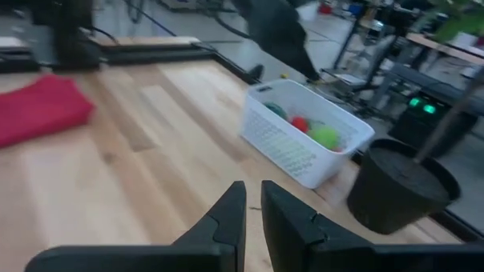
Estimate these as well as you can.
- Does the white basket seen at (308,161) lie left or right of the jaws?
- Right
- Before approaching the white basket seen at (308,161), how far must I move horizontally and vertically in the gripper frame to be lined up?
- 0.108 m right and 0.102 m down
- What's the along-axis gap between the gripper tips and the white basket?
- 0.260 m
